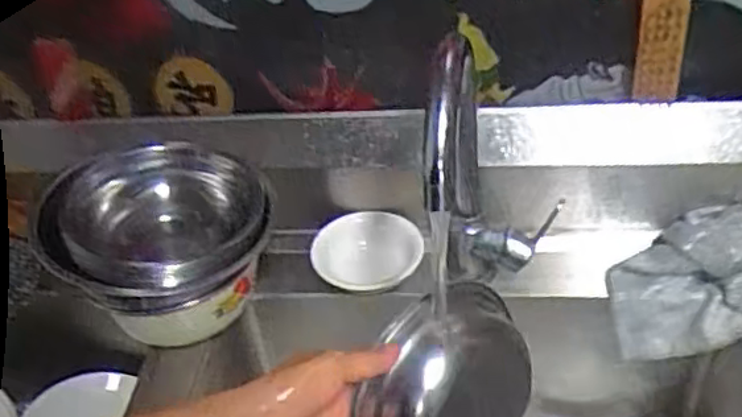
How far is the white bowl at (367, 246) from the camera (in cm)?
80.0
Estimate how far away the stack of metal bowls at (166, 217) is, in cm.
73.3
